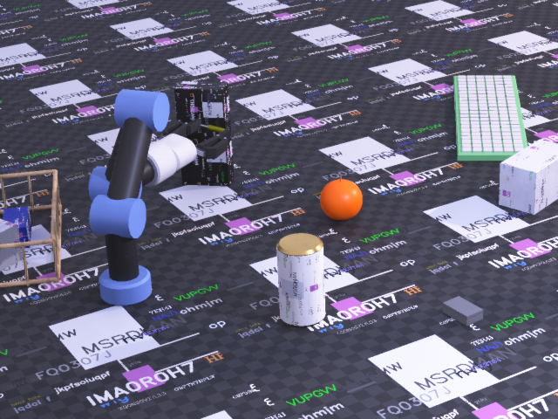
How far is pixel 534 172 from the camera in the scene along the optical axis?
2.090 m

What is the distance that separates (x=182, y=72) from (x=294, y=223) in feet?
2.767

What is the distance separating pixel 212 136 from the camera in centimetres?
224.6

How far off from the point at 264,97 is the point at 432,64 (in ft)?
1.342

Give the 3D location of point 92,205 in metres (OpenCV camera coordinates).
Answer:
(-0.273, -0.006, 1.862)

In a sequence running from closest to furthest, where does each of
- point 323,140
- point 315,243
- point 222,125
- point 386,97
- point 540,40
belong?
point 315,243 < point 222,125 < point 323,140 < point 386,97 < point 540,40

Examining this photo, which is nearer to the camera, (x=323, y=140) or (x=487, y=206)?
(x=487, y=206)

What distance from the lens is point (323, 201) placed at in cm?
211.3

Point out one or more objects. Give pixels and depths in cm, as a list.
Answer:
- keyboard (487, 118): 248.1 cm
- block (462, 311): 181.2 cm

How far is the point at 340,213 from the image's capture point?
2106 mm

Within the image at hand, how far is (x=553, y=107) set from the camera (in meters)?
2.563

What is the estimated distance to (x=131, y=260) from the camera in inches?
74.46

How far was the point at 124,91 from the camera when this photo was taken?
191.2 cm

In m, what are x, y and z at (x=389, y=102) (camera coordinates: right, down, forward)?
(0.228, -0.221, 2.632)

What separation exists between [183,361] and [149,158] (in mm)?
412

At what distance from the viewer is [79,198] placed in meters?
2.265

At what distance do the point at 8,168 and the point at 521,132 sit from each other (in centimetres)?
97.6

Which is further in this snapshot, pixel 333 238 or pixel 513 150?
pixel 513 150
